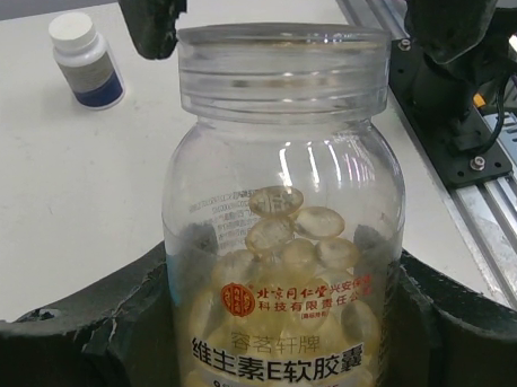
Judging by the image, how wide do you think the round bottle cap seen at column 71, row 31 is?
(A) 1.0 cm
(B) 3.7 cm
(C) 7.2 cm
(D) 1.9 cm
(B)

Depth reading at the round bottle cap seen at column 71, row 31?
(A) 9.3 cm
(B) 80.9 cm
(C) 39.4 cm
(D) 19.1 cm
(C)

